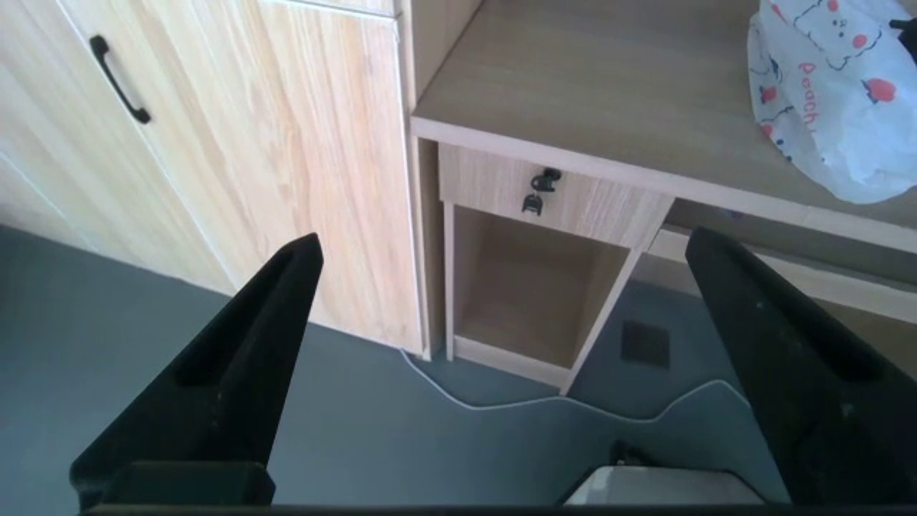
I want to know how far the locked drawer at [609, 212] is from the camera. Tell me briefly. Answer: The depth is 61.1 centimeters.
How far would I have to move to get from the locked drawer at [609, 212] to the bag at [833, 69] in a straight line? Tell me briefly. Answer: That's roughly 26.5 centimeters.
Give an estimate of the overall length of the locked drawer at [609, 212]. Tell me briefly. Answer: close to 29.6 centimeters
